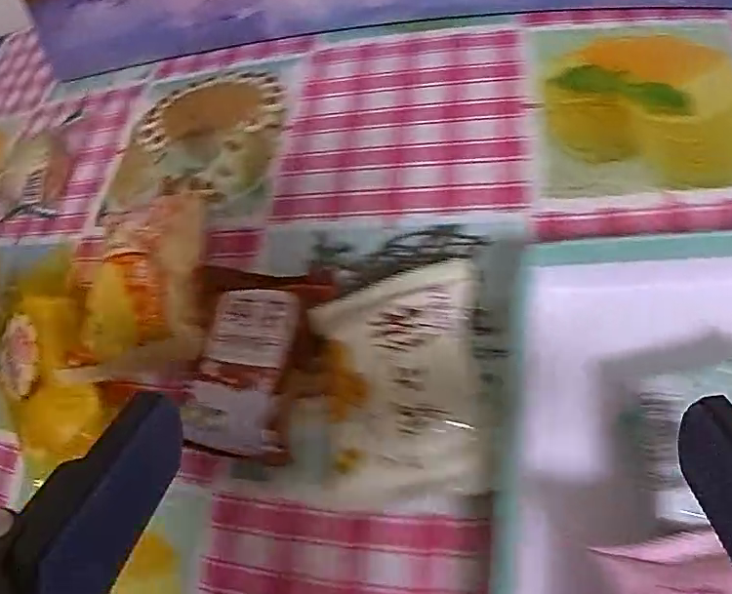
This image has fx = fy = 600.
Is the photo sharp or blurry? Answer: Blurry, as if from motion
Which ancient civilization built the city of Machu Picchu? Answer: Machu Picchu was built by the Inca civilization.
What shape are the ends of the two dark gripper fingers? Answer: The ends of the fingers are rounded.
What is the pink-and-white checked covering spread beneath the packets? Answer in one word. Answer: Tablecloth
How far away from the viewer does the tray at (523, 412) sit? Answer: roughly 19 centimetres
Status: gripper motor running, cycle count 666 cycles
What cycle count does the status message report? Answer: 666 cycles
